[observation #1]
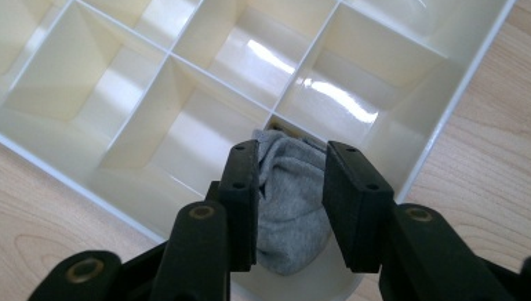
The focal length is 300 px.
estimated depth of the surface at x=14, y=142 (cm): 11.5
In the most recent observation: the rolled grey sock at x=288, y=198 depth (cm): 16.1
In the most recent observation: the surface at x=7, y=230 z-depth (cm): 18.9
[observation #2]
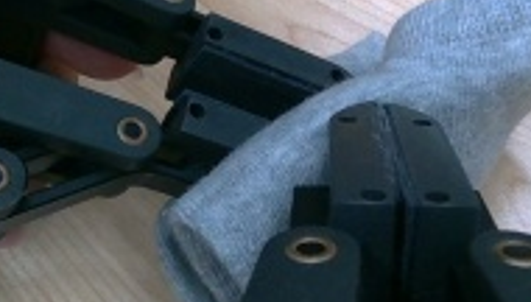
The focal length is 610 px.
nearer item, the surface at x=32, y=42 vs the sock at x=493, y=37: sock at x=493, y=37
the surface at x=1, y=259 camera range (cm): 15.4
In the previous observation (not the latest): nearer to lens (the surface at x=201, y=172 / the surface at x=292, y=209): surface at x=292, y=209
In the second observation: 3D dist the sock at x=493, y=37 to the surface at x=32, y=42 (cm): 8.9
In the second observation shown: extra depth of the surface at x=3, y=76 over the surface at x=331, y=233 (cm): 2.5
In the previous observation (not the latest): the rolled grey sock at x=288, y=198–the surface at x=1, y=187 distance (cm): 18.5
